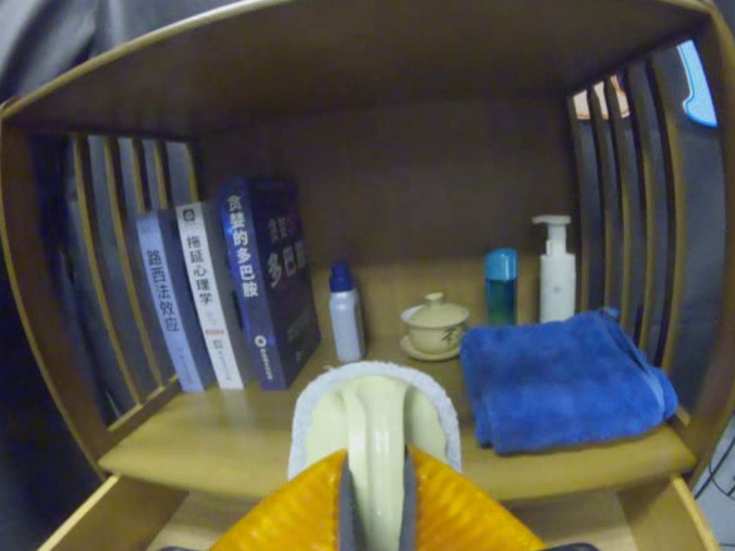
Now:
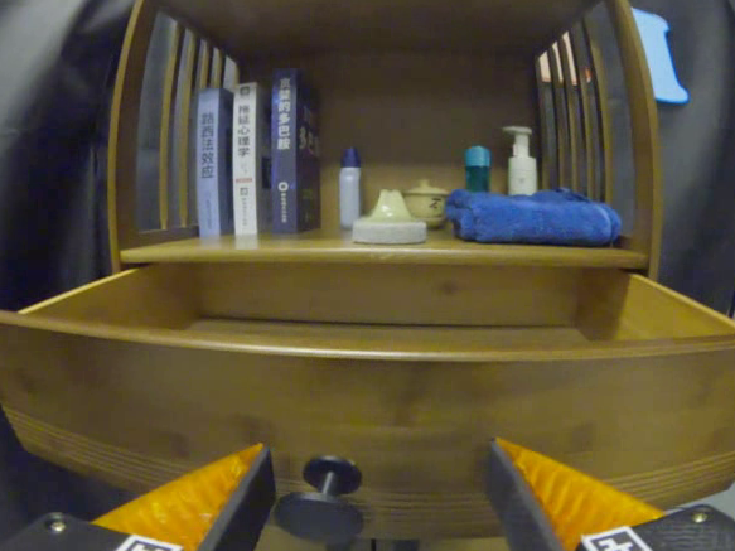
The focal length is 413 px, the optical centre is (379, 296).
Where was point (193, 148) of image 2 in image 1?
[147, 295]
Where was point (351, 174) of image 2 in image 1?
[343, 301]
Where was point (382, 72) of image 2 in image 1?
[370, 138]
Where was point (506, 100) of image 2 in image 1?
[536, 158]
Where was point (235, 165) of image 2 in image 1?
[200, 314]
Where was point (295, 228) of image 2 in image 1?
[285, 383]
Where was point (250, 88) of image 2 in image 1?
[195, 212]
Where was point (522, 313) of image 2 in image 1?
hidden
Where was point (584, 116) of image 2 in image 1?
[647, 220]
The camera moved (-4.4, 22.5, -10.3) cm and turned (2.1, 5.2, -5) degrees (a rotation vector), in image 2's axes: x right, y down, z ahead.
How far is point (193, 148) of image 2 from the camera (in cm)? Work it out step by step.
Match in image 1: (147, 295)
Lens distortion: too large to triangulate
Estimated depth ≈ 50.4 cm
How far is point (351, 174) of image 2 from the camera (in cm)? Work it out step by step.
Match in image 1: (343, 301)
Lens distortion: too large to triangulate
Estimated depth ≈ 58.3 cm
